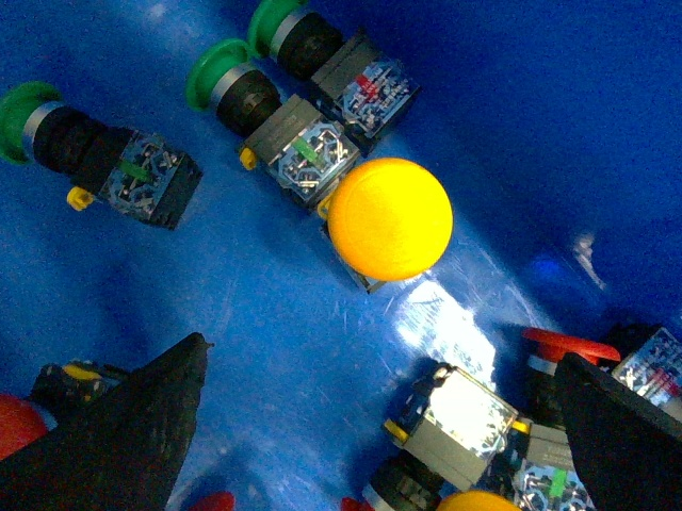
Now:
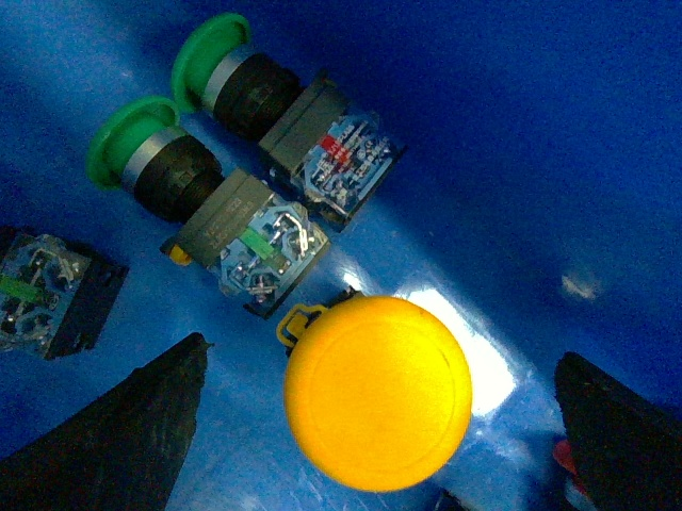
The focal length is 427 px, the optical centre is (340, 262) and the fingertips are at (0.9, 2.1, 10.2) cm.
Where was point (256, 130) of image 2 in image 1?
[308, 70]
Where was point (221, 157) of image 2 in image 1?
[280, 91]
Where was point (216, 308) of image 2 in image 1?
[269, 205]
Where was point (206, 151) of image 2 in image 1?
[270, 83]
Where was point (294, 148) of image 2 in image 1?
[337, 83]
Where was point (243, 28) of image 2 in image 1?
out of view
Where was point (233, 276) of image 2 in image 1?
[286, 172]
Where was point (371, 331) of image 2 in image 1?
[386, 175]
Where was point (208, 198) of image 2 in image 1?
[272, 114]
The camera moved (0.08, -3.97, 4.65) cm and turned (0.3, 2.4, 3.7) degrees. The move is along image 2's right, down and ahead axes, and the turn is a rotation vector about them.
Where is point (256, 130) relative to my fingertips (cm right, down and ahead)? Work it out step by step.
In image 1: (308, 70)
Lens distortion: small
With the camera's turn undone = (308, 70) rotated by (-0.3, -2.4, -3.7) degrees = (278, 75)
Disparity in y = 75 − 130 = -55 px
Pixels from centre = 75 − 262 = -187 px
Depth = (focal length × move down − pixels from centre × move ahead) ÷ disparity = (427 × (-3.97) − (-187) × 4.65) ÷ (-55) = (-1695.19 − (-869.55)) ÷ (-55) = -825.64 ÷ (-55) = 15.0 cm
Right of the camera = (x − centre x) × depth ÷ focal length = (256 − 340) × 15.0 ÷ 427 = -3.0 cm
Down from the camera = (y − centre y) × depth ÷ focal length = (130 − 262) × 15.0 ÷ 427 = -4.6 cm
Offset = (right, down, depth) − fingertips = (-3.0, -4.6, 15.0) − (0.9, 2.1, 10.2) = (-3.9, -6.7, 4.8) cm
Between the fingers? no
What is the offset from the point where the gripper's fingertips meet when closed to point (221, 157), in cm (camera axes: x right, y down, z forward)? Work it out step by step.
In image 1: (280, 91)
Lens distortion: small
With the camera's turn undone = (280, 91) rotated by (-0.3, -2.4, -3.7) degrees = (251, 97)
Disparity in y = 97 − 157 = -60 px
Pixels from centre = 97 − 262 = -165 px
Depth = (focal length × move down − pixels from centre × move ahead) ÷ disparity = (427 × (-3.97) − (-165) × 4.65) ÷ (-60) = (-1695.19 − (-767.25)) ÷ (-60) = -927.94 ÷ (-60) = 15.5 cm
Right of the camera = (x − centre x) × depth ÷ focal length = (221 − 340) × 15.5 ÷ 427 = -4.3 cm
Down from the camera = (y − centre y) × depth ÷ focal length = (157 − 262) × 15.5 ÷ 427 = -3.8 cm
Offset = (right, down, depth) − fingertips = (-4.3, -3.8, 15.5) − (0.9, 2.1, 10.2) = (-5.2, -5.9, 5.3) cm
Between the fingers? no
